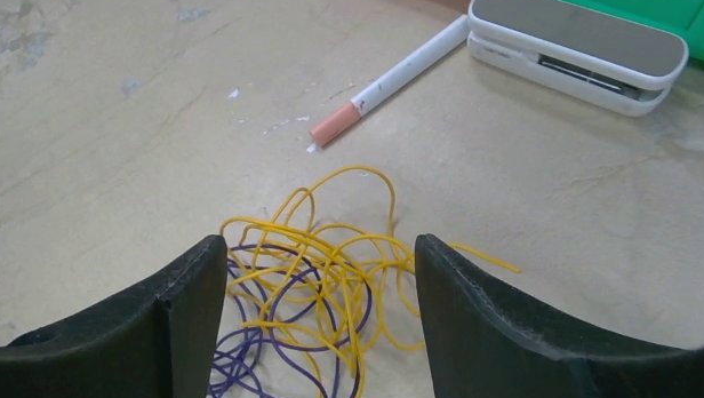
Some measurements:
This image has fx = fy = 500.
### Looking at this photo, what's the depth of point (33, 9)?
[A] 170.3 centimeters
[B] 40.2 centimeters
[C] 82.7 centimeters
B

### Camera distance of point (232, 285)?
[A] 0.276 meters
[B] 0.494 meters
A

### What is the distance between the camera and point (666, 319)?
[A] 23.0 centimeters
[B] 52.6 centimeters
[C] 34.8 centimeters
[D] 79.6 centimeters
A

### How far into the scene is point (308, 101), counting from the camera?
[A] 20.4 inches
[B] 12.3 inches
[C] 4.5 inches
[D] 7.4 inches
B

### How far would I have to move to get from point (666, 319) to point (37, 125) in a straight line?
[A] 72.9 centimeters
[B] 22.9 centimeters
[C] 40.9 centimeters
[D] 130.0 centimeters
C

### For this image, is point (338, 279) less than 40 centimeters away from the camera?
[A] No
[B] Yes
B

